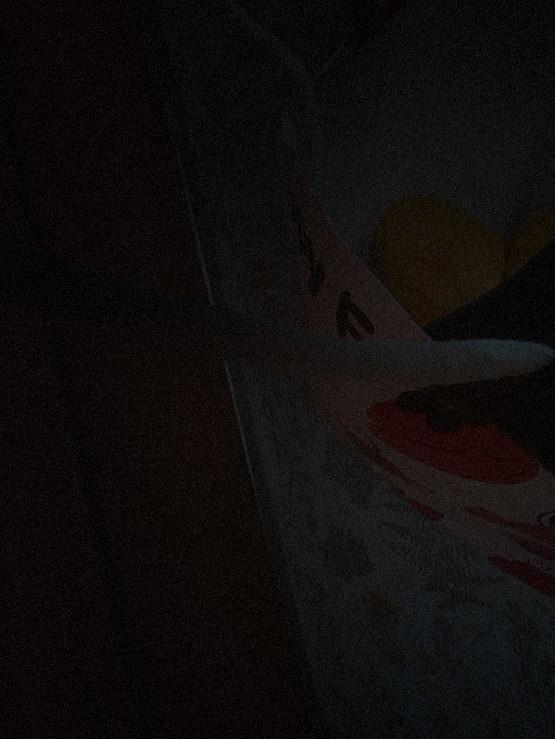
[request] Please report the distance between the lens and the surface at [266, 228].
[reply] Approximately 0.471 metres.
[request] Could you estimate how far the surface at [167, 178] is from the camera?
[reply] Approximately 0.559 metres.
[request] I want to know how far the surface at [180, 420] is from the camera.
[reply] Approximately 0.505 metres.
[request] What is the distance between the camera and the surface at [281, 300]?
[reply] Approximately 0.470 metres.
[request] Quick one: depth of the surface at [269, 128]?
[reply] Approximately 0.452 metres.
